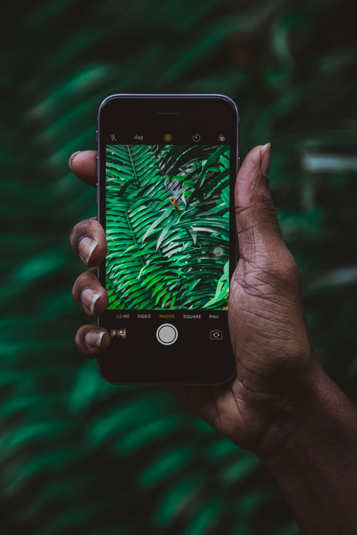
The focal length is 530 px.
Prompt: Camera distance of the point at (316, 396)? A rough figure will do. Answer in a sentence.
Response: It's roughly 0.25 m from the lens.

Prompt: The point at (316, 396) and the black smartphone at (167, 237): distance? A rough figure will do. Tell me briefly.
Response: 0.10 m or so.

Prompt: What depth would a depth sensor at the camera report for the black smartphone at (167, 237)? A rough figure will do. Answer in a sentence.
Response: The black smartphone at (167, 237) sits about 0.25 m away.

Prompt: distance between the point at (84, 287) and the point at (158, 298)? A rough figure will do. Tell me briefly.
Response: approx 0.04 m

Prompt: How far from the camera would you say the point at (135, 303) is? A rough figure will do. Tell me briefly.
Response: Roughly 0.26 m from the viewpoint.

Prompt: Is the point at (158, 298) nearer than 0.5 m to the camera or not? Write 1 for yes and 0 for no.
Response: 1

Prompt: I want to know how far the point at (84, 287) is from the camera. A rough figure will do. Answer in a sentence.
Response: It's roughly 0.26 m from the lens.

